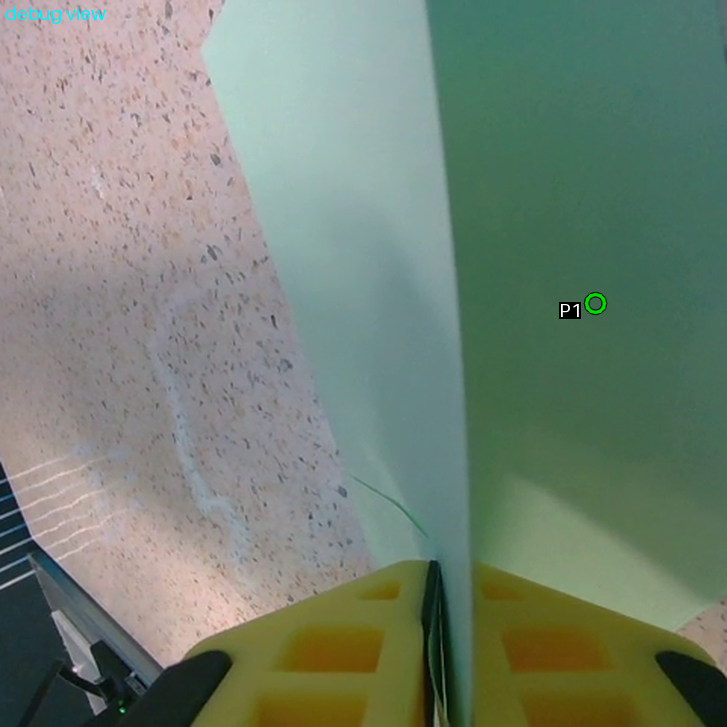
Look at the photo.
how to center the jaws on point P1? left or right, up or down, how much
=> 2.2 cm to the right; 4.3 cm up
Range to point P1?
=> Approximately 8.4 cm
